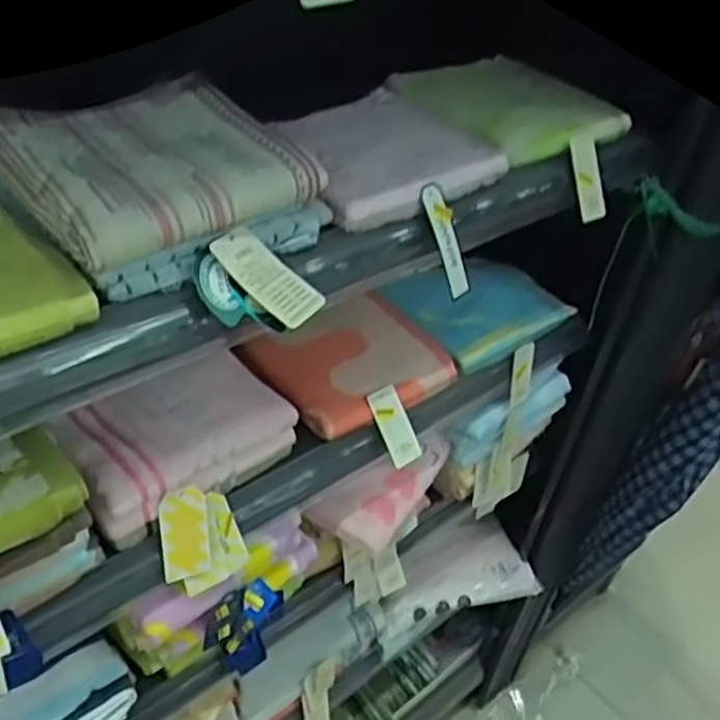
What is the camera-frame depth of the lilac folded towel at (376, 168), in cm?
64.9
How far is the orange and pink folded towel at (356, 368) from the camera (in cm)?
81.2
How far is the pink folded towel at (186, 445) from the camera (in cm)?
66.6
